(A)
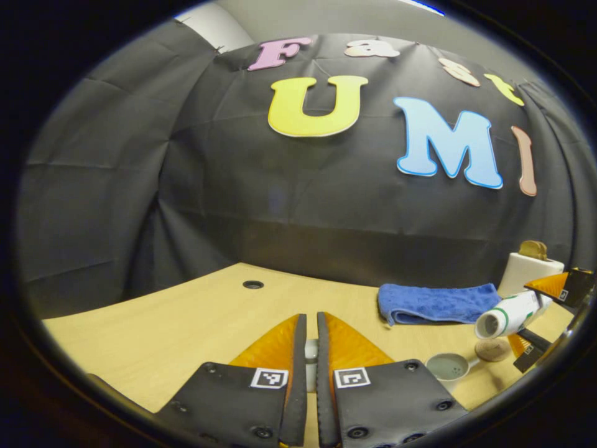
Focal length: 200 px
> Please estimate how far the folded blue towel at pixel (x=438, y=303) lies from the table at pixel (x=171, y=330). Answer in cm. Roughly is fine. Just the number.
57
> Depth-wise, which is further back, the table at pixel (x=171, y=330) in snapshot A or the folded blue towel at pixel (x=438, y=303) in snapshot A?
folded blue towel
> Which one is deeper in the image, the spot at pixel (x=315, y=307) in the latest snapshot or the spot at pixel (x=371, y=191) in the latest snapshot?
spot at pixel (x=371, y=191) in the latest snapshot
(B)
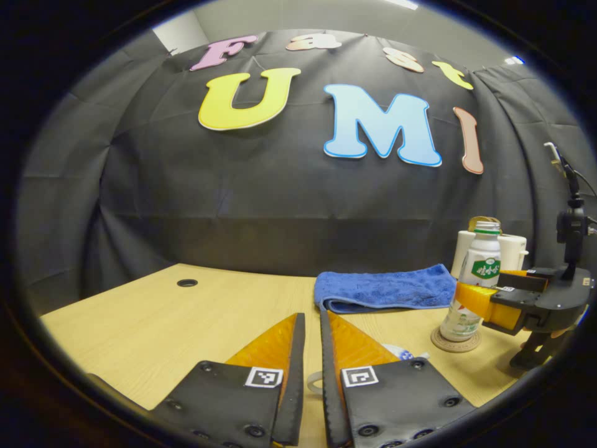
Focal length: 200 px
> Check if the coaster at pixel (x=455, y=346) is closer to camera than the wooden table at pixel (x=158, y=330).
yes
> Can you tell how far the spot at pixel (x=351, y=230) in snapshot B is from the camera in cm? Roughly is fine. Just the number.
58
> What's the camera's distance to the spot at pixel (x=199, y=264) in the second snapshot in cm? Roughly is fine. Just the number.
64
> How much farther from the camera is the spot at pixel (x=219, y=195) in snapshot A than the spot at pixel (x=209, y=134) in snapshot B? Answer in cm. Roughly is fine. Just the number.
11
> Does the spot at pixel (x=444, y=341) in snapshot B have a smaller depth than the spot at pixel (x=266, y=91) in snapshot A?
yes
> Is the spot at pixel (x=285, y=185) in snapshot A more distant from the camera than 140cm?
no
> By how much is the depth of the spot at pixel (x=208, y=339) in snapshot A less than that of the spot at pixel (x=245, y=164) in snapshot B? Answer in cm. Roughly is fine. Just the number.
33
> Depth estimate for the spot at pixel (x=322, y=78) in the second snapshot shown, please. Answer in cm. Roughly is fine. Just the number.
55
